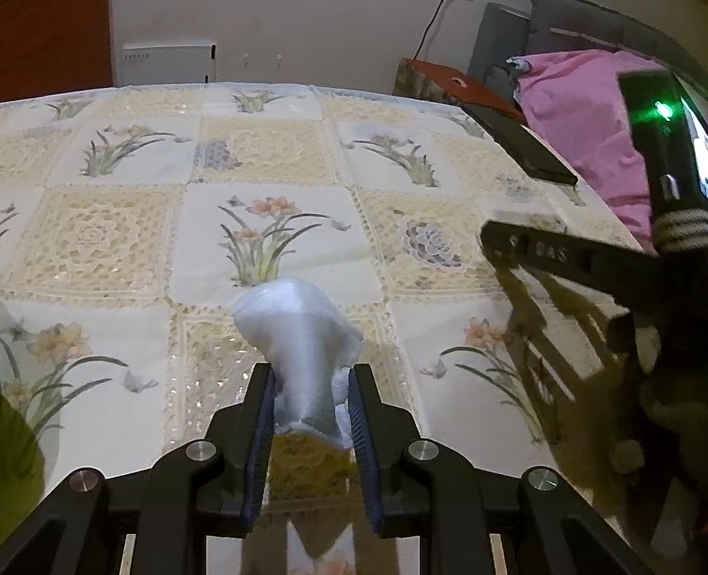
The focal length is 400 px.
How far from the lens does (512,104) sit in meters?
1.312

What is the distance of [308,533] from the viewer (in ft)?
0.407

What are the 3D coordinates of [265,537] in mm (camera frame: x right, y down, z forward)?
(-29, 90, 120)

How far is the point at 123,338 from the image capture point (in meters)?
0.156

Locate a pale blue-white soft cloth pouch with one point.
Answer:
(294, 322)

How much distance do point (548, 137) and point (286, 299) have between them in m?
1.306

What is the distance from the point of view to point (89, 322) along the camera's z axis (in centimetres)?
15.5

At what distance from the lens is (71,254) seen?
6.98 inches

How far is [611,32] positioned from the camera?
3.955ft

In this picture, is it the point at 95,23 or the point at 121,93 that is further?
the point at 95,23

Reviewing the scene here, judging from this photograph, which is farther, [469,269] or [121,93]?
[121,93]

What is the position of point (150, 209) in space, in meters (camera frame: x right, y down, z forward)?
(-0.121, -0.046, 0.212)

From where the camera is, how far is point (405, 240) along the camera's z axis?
244 millimetres

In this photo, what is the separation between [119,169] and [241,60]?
1470 millimetres

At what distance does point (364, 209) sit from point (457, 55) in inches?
64.98

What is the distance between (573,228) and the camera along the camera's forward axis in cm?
31.2

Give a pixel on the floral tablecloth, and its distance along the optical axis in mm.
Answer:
(108, 232), 193 mm

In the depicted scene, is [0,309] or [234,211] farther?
[234,211]

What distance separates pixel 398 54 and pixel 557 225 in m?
1.497
